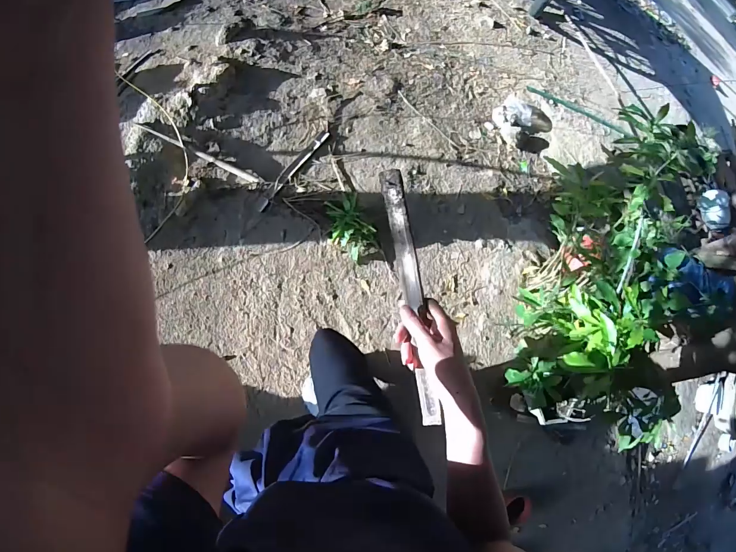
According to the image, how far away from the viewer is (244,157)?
1.487 meters

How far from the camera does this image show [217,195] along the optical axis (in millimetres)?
1445

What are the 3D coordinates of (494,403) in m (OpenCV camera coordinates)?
(0.554, 0.555, 1.476)

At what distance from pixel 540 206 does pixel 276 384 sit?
1.528 metres

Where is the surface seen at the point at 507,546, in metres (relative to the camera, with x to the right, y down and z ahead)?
(0.161, 0.315, 0.322)

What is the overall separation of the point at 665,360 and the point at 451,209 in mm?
1113

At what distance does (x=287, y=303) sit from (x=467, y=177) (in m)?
1.007

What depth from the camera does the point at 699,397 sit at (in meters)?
1.720

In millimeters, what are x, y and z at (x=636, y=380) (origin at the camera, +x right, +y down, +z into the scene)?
(1066, 388, 1127)

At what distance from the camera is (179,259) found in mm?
1379

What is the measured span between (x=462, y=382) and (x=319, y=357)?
0.459 meters

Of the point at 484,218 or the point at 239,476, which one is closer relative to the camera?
the point at 239,476

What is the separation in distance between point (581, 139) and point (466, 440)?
198.3 centimetres

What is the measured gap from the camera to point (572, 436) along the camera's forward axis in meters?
1.561

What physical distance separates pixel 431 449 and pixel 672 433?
233.5cm

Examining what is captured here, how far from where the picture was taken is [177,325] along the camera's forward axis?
4.436 feet

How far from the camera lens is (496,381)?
1502mm

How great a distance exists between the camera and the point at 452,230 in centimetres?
159.5

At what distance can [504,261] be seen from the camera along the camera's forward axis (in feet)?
5.270
